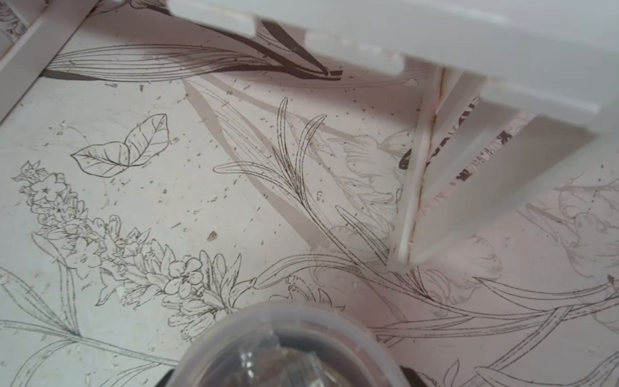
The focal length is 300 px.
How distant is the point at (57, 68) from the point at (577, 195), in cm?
37.3 cm

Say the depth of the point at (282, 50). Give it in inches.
9.5 in

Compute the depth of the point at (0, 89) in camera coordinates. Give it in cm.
20.1 cm

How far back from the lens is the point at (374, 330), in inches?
6.4 in

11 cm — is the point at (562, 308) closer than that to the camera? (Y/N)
N

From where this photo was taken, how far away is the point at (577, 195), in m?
0.201 m

